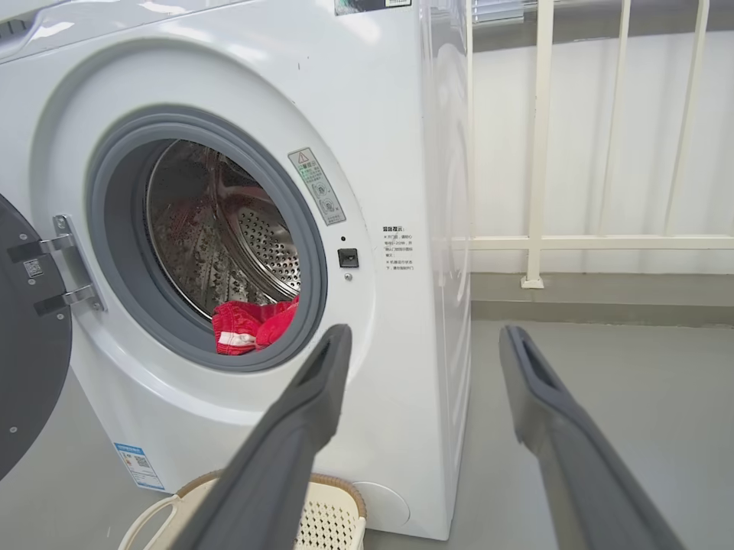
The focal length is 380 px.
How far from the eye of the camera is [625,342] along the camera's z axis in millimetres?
1007

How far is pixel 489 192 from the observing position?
53.98 inches

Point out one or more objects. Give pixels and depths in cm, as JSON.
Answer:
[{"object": "white railing", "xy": [613, 241], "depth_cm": 116.8}]

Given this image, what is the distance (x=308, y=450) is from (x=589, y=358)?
3.622 feet

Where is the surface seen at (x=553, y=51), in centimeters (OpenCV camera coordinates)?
(59.9, -72.3, 118.2)

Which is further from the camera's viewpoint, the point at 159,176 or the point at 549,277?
the point at 549,277

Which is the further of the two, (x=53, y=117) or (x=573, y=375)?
(x=573, y=375)

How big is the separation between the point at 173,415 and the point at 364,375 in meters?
0.35

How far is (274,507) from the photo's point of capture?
0.06 meters

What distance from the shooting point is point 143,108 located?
45.5 centimetres

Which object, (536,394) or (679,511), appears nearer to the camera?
(536,394)

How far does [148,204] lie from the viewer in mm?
603

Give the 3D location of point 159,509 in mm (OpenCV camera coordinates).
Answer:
(-294, 331, 528)

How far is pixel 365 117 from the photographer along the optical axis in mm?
359

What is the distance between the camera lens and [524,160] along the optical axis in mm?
1297

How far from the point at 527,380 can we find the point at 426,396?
385 mm

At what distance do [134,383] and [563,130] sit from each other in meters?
1.37

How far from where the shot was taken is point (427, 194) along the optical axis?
369 mm
